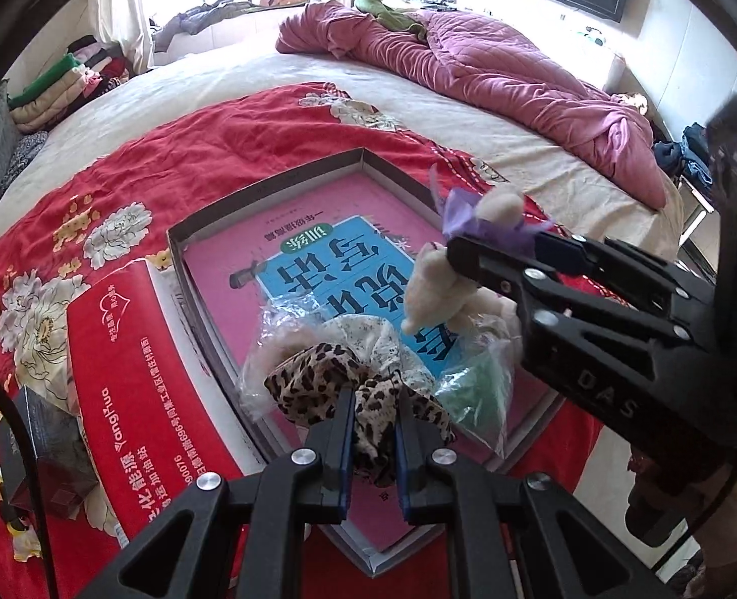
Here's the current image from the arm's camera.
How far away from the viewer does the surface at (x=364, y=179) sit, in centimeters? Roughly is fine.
roughly 33 centimeters
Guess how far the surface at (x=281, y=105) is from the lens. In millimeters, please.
roughly 462 millimeters
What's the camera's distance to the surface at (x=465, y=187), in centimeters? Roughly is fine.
roughly 34 centimeters
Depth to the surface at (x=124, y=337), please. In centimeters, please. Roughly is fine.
roughly 12 centimeters
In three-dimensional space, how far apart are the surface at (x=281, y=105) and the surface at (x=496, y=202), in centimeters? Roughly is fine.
roughly 50 centimeters
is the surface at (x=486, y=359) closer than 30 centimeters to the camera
yep
